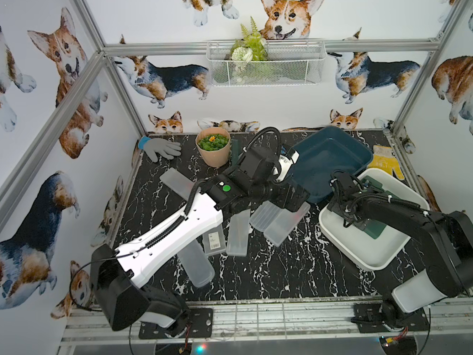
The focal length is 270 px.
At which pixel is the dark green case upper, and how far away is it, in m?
(236, 139), 1.221 m
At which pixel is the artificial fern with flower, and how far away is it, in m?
(248, 54), 0.832 m
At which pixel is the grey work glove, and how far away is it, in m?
(154, 147), 1.186 m
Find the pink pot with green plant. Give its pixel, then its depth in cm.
(213, 143), 103.3 cm
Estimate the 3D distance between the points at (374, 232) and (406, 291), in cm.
29.2
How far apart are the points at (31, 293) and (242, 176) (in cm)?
59.0
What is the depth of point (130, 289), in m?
0.394
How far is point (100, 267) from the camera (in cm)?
41.3
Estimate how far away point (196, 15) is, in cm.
87.9
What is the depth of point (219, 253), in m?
0.882
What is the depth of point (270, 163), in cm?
55.3
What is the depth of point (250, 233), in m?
0.929
